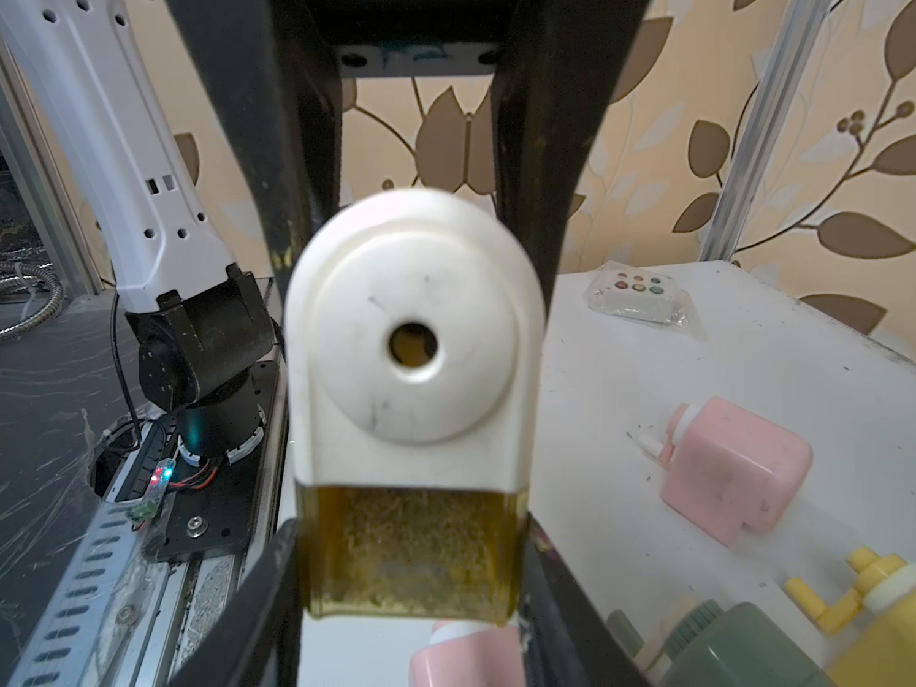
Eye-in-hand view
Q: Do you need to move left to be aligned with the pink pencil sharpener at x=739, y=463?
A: no
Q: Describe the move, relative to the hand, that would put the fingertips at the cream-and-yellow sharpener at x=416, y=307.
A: 0 centimeters to the right / 6 centimeters up / 0 centimeters forward
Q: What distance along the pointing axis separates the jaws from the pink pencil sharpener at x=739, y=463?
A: 14 centimeters
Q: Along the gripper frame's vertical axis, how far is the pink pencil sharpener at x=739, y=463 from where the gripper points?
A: 12 centimeters down
